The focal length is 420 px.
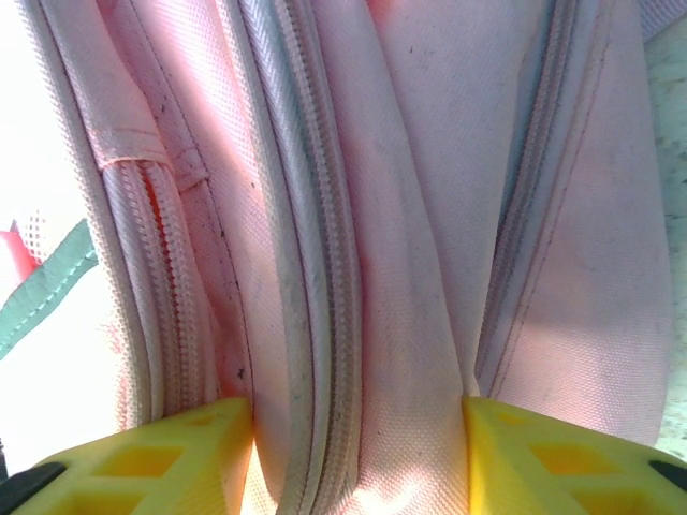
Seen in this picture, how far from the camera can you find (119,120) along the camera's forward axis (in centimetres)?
7.4

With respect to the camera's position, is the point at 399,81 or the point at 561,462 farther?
the point at 399,81

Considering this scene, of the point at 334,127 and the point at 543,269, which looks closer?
the point at 334,127

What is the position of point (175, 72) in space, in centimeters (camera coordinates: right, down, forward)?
(-3.4, -3.9, 8.5)

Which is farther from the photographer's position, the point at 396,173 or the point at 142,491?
the point at 396,173

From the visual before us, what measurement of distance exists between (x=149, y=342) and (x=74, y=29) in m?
0.055

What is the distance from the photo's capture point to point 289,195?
0.276ft

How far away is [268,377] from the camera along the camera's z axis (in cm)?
9.0

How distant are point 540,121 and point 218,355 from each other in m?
0.097

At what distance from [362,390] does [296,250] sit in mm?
35

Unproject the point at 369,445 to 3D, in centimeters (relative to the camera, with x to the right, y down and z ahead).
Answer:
(0.6, 4.2, 9.5)

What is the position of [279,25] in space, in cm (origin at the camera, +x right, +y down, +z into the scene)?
(-1.2, -4.3, 7.7)

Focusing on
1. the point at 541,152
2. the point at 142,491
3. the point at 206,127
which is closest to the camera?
the point at 142,491

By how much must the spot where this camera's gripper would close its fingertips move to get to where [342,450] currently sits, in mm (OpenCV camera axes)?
(-2, 8, 1)

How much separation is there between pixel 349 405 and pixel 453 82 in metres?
0.077

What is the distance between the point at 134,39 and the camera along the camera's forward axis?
83 millimetres

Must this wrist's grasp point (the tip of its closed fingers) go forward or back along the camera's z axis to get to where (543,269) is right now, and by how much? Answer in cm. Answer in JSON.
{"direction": "forward", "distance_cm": 2.5}

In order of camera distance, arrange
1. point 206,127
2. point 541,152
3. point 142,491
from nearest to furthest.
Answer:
1. point 142,491
2. point 206,127
3. point 541,152

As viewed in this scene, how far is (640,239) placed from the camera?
0.122 meters

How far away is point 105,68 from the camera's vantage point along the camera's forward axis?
0.241ft

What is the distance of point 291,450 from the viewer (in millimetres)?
91

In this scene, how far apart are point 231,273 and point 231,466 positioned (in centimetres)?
3.8

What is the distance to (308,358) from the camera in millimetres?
89

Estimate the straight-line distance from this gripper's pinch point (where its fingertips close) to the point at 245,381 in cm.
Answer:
2.5

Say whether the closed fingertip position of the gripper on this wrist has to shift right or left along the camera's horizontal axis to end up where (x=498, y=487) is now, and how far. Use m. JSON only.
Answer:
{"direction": "right", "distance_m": 0.023}

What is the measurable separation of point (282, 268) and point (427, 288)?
31 mm

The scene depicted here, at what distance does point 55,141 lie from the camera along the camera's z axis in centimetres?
6.9
